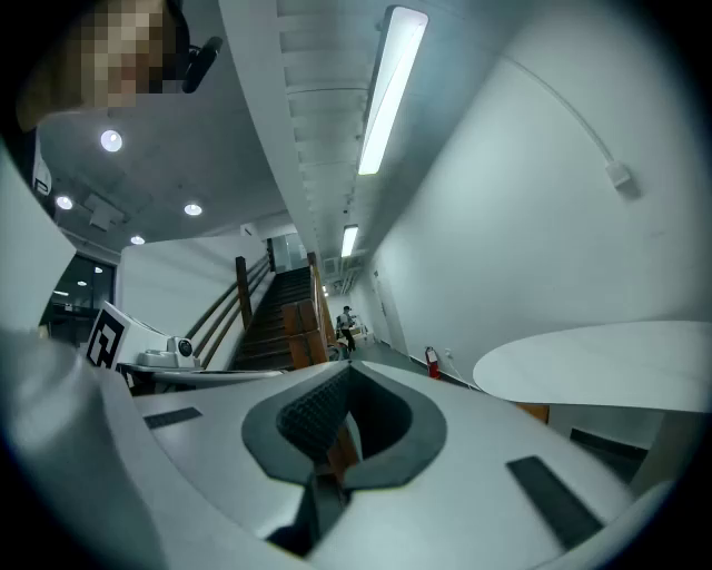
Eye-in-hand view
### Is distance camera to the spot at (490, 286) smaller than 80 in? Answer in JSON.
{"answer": true}

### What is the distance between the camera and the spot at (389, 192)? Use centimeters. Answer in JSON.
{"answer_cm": 206.5}

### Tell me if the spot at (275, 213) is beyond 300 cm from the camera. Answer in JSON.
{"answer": true}

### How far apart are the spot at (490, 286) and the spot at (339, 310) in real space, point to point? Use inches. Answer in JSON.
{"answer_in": 205.0}

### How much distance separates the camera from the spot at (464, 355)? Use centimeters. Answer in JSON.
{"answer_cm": 139.6}

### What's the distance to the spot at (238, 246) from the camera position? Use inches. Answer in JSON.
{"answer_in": 115.9}

